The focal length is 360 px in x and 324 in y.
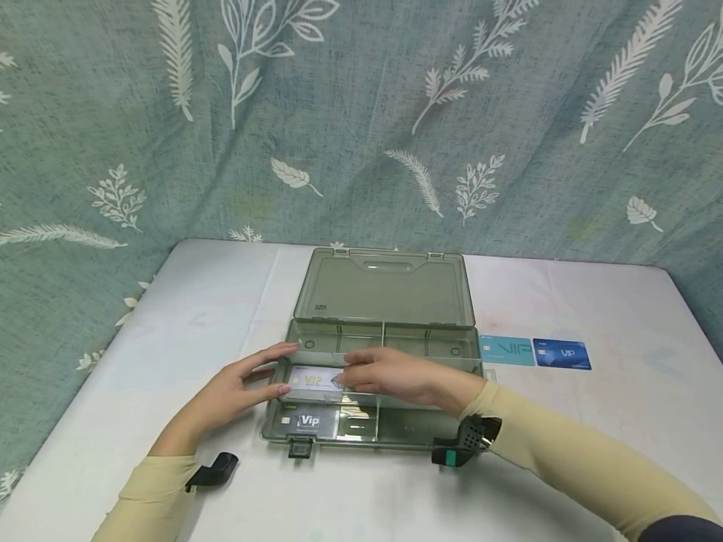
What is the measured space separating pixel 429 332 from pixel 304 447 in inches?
10.21

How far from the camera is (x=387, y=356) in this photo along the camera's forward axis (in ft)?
1.423

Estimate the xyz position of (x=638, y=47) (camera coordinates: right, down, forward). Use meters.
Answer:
(0.348, -0.312, 0.432)

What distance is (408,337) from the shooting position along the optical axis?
614mm

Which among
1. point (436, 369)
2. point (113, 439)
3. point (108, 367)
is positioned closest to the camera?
point (436, 369)

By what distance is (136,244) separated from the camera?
2.108 feet

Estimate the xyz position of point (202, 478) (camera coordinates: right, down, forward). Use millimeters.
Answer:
(-186, 272, 444)

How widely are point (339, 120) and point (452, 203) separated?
25.0cm

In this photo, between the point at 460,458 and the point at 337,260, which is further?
the point at 337,260

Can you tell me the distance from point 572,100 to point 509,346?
0.422 meters

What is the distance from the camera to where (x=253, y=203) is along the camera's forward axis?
2.316ft

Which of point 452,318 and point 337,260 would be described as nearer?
point 452,318

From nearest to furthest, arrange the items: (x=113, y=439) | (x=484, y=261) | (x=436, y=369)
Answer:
1. (x=436, y=369)
2. (x=113, y=439)
3. (x=484, y=261)

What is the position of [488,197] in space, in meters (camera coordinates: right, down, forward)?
(0.223, -0.142, 0.623)

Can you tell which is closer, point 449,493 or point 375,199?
point 449,493

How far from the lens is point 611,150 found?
537 millimetres

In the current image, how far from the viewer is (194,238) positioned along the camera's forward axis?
2.623 ft

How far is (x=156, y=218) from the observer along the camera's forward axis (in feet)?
2.222

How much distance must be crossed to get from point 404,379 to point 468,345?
0.752 feet

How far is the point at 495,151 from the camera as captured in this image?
0.564 metres

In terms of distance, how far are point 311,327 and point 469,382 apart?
0.305 meters

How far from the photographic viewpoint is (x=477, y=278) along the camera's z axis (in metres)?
0.699

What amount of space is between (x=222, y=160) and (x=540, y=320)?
0.615 m
